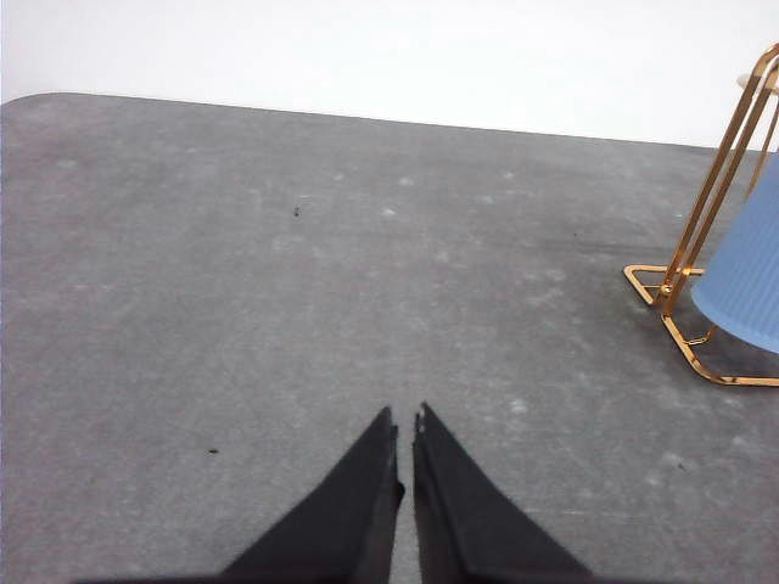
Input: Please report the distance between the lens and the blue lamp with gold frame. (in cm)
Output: 28.9 cm.
